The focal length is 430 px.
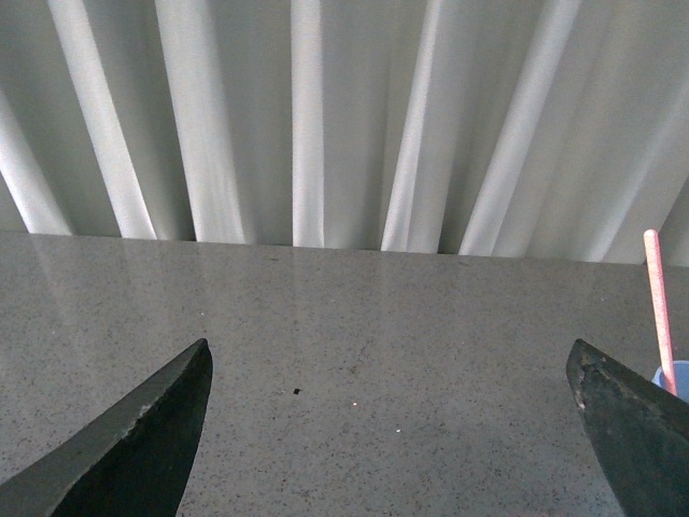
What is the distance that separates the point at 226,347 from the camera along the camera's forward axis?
475mm

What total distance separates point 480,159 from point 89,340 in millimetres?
540

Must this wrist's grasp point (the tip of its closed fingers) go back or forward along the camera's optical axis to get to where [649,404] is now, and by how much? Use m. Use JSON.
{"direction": "back", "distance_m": 0.027}

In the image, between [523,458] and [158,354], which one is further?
[158,354]

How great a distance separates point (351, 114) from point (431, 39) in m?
0.13

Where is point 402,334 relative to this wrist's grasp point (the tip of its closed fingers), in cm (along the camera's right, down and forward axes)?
(5.8, 6.0, 40.0)

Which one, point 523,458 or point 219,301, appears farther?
point 219,301

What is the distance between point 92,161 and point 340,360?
0.47m

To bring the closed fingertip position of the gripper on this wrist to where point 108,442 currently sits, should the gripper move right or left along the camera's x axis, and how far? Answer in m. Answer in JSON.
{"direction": "left", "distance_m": 0.045}

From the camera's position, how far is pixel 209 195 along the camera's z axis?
61.9 cm

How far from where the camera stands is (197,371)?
0.296ft

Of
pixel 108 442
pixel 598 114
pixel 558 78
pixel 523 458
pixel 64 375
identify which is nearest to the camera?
pixel 108 442

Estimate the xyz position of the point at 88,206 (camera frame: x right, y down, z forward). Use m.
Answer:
(-0.404, -0.093, 0.674)

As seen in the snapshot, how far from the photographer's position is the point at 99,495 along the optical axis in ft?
0.20

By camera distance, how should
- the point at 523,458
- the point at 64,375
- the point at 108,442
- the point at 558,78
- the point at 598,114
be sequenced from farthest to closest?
the point at 598,114 > the point at 558,78 > the point at 64,375 > the point at 523,458 > the point at 108,442

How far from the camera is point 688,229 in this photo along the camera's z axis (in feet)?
2.06

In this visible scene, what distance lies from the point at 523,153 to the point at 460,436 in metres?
0.36

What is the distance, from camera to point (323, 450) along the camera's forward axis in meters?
0.37

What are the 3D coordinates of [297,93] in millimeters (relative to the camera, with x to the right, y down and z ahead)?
(-57, -210, 525)

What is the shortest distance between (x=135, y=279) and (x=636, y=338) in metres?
0.64

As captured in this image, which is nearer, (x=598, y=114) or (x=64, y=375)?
(x=64, y=375)

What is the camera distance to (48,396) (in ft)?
1.34

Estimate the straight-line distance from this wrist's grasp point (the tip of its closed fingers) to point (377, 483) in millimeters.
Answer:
291

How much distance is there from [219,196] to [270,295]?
17.3cm

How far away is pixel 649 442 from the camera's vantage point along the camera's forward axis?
75 mm

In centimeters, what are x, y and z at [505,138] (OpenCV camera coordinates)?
(20.5, -16.1, 54.5)

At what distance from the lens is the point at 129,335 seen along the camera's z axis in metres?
0.49
